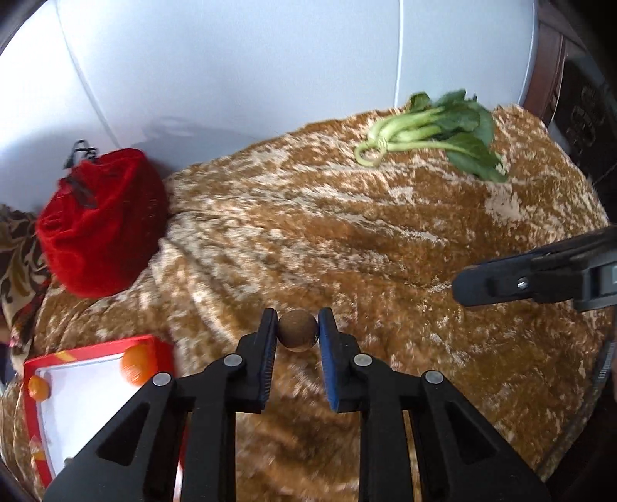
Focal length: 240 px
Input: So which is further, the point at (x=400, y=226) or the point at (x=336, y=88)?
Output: The point at (x=336, y=88)
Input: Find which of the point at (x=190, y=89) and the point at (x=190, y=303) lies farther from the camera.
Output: The point at (x=190, y=89)
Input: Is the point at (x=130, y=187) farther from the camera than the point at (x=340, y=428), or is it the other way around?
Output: The point at (x=130, y=187)
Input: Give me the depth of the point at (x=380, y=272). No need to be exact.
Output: 0.18 m
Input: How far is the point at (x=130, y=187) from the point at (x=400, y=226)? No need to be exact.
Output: 0.24 m
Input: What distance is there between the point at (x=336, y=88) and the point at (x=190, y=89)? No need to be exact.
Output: 0.18 m
